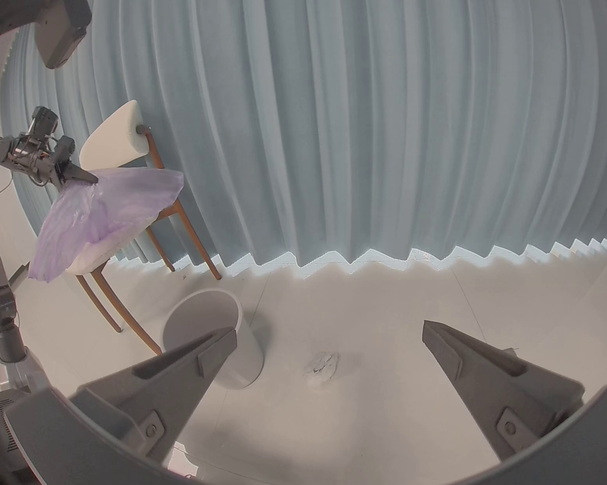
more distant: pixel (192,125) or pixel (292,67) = pixel (192,125)
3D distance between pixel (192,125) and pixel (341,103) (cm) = 52.9
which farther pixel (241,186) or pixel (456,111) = pixel (241,186)
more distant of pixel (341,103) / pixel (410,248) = pixel (410,248)
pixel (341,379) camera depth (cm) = 49.9
